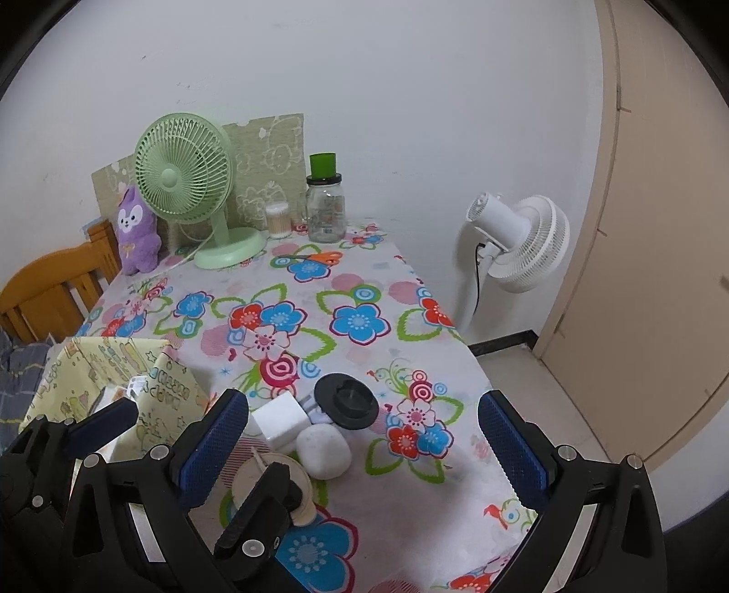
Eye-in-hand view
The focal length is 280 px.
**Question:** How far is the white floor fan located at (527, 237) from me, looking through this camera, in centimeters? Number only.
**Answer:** 60.5

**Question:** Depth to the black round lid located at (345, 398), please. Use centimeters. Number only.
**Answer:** 26.0

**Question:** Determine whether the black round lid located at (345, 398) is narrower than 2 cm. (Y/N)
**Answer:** N

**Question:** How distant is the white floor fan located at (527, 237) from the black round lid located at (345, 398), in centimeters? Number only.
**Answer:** 61.8

